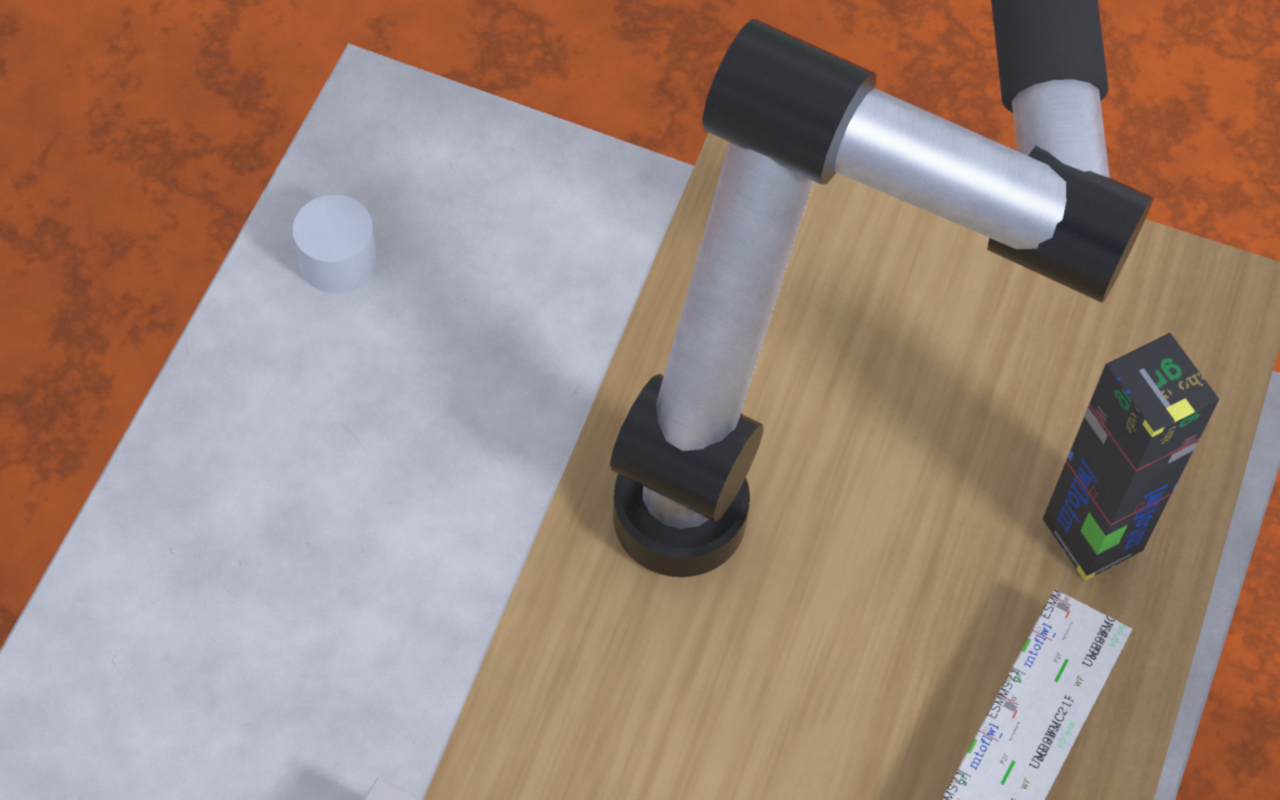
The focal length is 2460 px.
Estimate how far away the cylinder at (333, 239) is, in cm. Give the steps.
True size ≈ 5.9 cm
Endpoints: (328, 195), (340, 292)
Size in pixels = √((340 - 328)² + (292 - 195)²) = 98 px
Depth = focal length · true size / size in pixels = 2460 · 5.9 / 98 = 148.1 cm
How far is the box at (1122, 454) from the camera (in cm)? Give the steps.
True size ≈ 6.1 cm
Endpoints: (1078, 432), (1177, 482)
Size in pixels = √((1177 - 1078)² + (482 - 432)²) = 111 px
Depth = focal length · true size / size in pixels = 2460 · 6.1 / 111 = 135.2 cm
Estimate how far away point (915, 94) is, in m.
2.65
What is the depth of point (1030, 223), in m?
1.21
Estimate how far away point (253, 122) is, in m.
2.61
